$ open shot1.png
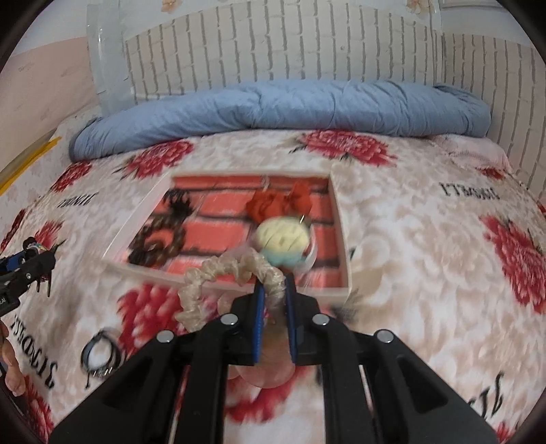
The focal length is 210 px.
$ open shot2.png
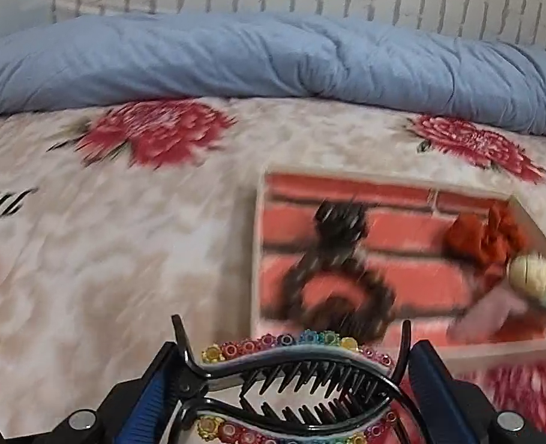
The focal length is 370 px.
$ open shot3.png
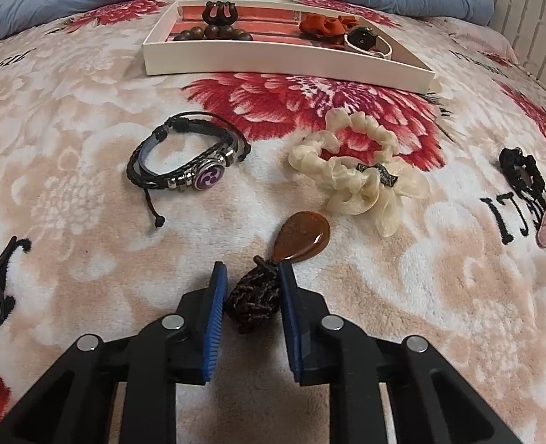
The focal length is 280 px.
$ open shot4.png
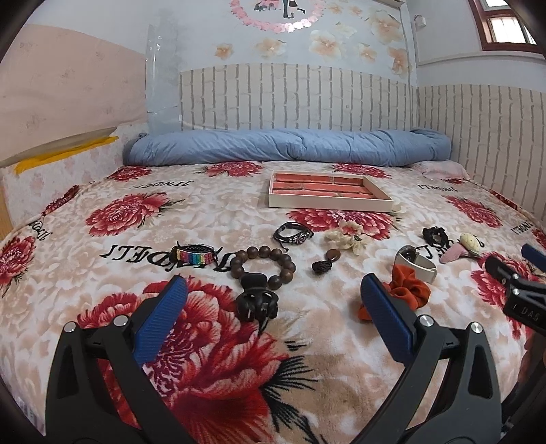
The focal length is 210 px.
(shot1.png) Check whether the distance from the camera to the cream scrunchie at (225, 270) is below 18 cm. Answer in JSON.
{"answer": true}

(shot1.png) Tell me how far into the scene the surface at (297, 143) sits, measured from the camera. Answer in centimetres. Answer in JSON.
{"answer_cm": 55.6}

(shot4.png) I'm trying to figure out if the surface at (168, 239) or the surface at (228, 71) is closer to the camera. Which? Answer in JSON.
{"answer": "surface at (168, 239)"}

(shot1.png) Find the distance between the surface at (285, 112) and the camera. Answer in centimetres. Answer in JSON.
{"answer_cm": 61.1}

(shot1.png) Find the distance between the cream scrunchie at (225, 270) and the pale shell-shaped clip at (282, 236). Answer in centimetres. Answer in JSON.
{"answer_cm": 10.5}

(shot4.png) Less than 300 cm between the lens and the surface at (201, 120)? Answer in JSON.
{"answer": true}

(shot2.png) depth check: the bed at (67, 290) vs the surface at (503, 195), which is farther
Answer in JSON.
{"answer": "surface at (503, 195)"}

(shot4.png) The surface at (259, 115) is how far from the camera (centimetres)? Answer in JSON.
{"answer_cm": 132.3}

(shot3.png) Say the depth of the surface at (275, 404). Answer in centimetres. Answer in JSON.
{"answer_cm": 9.5}

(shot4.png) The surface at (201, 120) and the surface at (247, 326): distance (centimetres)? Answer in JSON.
{"answer_cm": 144.3}

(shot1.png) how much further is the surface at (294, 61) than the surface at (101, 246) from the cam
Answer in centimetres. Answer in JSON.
{"answer_cm": 52.7}

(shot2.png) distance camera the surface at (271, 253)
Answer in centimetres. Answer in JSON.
{"answer_cm": 33.5}

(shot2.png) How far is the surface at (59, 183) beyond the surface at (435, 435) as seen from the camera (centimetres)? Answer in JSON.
{"answer_cm": 34.6}

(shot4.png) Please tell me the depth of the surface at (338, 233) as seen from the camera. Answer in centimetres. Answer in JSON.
{"answer_cm": 39.1}

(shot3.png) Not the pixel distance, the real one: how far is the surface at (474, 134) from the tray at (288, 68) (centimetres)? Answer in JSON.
{"answer_cm": 22.8}

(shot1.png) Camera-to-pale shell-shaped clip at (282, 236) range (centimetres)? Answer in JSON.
{"answer_cm": 21.9}

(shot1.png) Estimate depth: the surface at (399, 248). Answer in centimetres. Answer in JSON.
{"answer_cm": 25.6}

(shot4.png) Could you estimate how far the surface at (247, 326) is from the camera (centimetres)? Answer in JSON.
{"answer_cm": 21.0}

